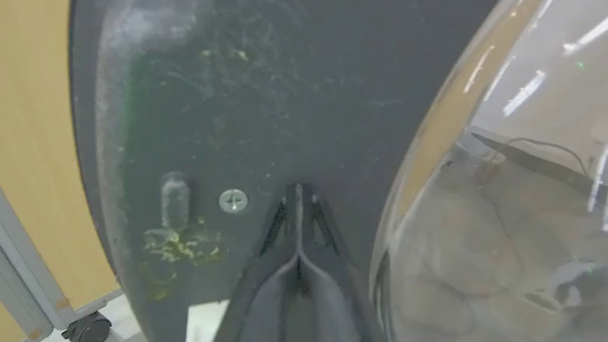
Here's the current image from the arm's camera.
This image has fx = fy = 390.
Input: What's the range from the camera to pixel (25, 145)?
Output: About 20.2 inches
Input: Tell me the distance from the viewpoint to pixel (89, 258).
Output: About 24.8 inches
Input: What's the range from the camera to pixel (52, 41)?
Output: About 19.1 inches
